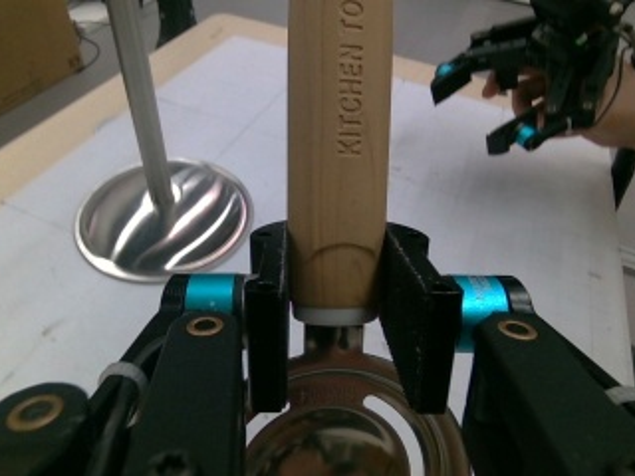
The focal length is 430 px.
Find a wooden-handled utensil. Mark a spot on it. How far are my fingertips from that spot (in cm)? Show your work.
Where the fingertips would meet: pixel (330, 266), depth ~ 11.4 cm
Wooden-handled utensil: pixel (338, 149), depth ~ 8.8 cm
Forward = object depth - fingertip depth = 8.8 - 11.4 = -2.6 cm
Right of the fingertips ~ -0.1 cm
Down from the fingertips ~ -2.6 cm
Distance = sqrt(forward**2 + right**2 + down**2) = sqrt((-2.6)**2 + (-0.1)**2 + (-2.6)**2) = 3.7 cm
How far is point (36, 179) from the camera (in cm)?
38.8
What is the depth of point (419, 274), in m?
0.077
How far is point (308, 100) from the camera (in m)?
0.089
